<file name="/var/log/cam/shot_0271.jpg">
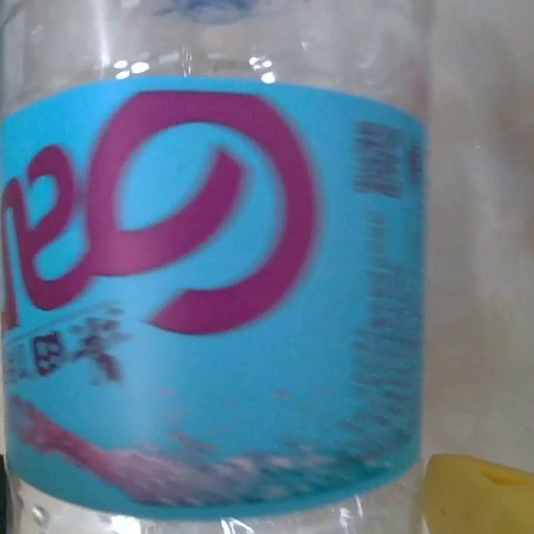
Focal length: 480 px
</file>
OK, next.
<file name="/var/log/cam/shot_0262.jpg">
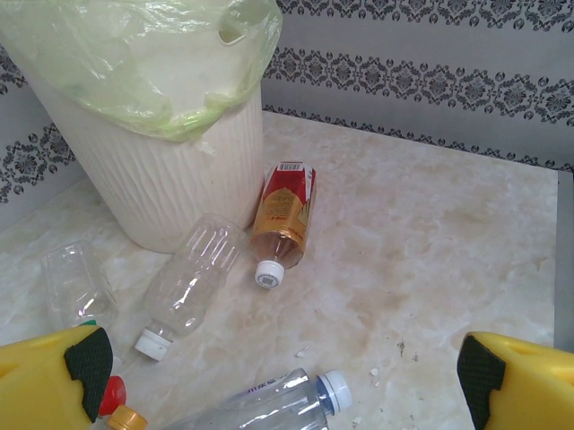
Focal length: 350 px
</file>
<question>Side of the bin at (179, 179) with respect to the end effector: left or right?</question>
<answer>left</answer>
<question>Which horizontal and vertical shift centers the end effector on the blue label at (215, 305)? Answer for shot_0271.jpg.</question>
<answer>0.0 in to the left, 1.9 in up</answer>
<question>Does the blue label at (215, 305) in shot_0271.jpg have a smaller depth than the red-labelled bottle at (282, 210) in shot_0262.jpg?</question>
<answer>yes</answer>
